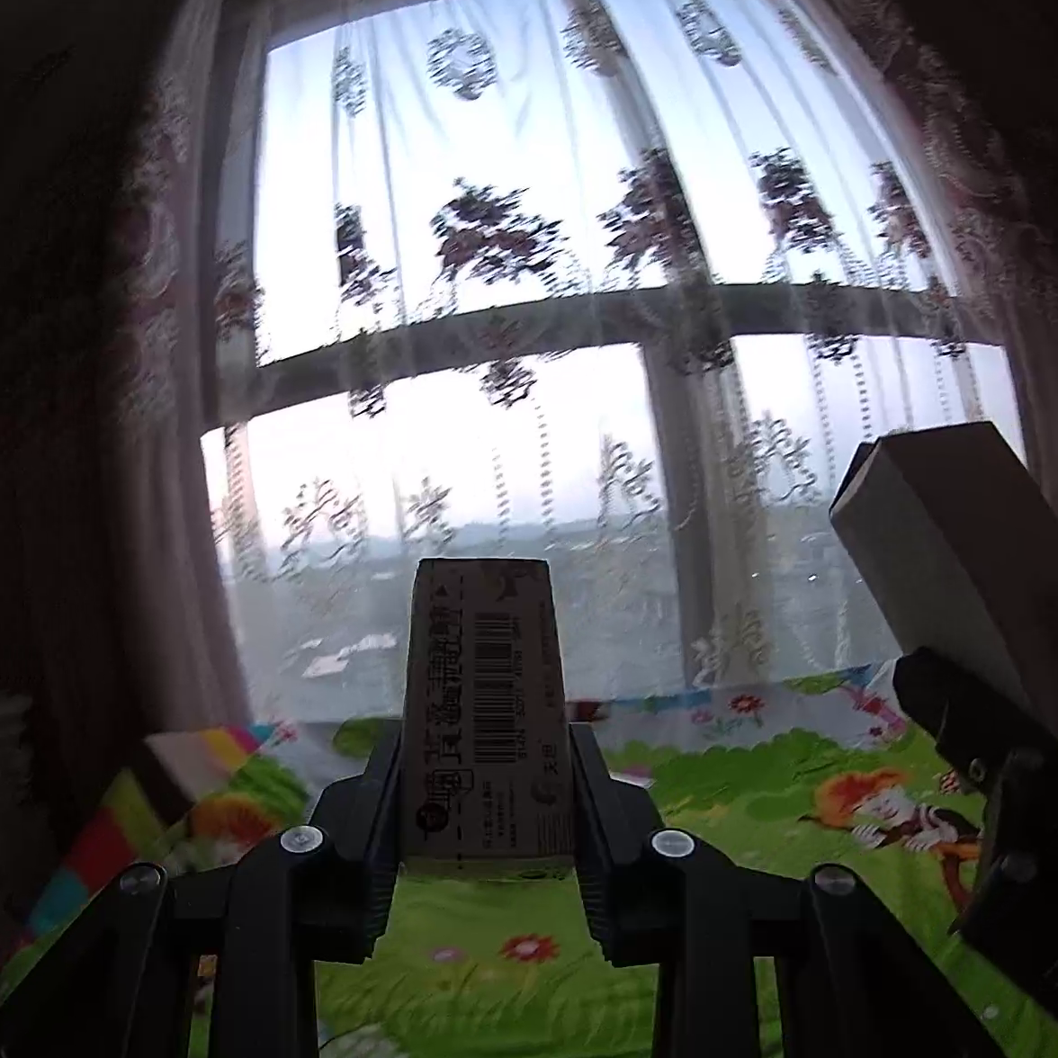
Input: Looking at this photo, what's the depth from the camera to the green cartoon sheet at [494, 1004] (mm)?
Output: 274
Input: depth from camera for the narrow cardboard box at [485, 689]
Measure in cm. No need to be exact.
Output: 11
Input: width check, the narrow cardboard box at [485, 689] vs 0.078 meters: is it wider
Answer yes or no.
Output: No.
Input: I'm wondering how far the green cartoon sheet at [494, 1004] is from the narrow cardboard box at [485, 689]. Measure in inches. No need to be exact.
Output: 11
